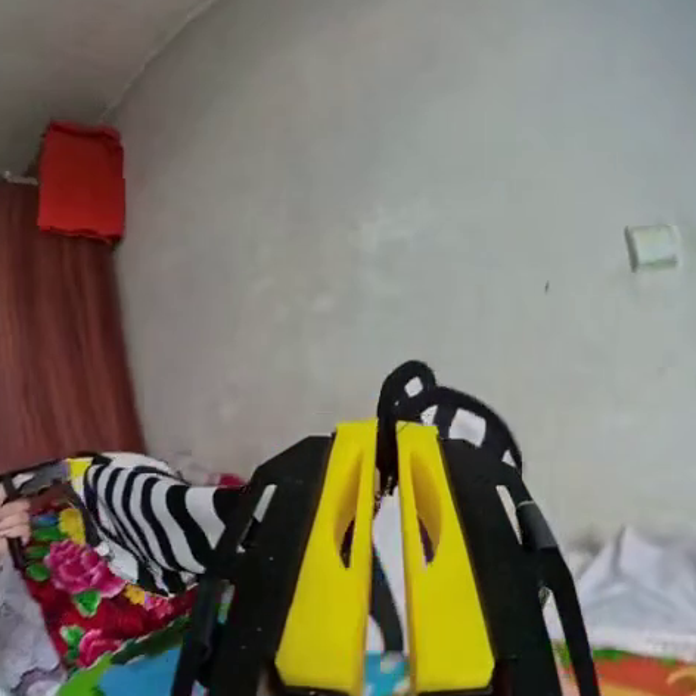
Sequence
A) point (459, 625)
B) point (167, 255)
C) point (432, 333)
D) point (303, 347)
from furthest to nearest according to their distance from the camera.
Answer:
point (167, 255) → point (303, 347) → point (432, 333) → point (459, 625)

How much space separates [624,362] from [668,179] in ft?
1.802

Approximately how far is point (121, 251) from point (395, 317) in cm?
177.8

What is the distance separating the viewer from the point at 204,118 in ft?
6.089

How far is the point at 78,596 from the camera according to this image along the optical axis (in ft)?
3.207

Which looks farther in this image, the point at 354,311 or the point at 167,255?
the point at 167,255

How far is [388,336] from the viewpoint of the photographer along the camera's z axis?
137.5 cm

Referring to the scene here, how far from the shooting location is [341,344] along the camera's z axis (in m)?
1.470

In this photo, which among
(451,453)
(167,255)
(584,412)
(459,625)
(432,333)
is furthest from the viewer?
(167,255)

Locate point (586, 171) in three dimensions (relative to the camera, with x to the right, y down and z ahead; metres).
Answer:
(0.664, -0.538, 1.045)

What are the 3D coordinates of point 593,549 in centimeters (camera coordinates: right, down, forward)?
(65.4, 51.3, 89.0)

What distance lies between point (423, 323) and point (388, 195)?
453mm

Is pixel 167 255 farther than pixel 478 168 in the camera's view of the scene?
Yes

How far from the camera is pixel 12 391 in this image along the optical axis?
5.348ft

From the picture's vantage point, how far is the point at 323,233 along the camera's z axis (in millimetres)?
1504

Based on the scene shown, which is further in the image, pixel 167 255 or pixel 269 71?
pixel 167 255

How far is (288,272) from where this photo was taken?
5.219 ft

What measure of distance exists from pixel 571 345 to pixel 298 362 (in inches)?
37.61

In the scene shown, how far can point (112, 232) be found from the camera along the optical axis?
85.24 inches

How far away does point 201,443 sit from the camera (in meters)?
1.893

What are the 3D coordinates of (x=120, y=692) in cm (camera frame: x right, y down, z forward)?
(-61.4, 82.5, 72.9)

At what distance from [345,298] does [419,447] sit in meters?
1.372

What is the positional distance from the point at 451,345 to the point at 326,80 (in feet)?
3.761
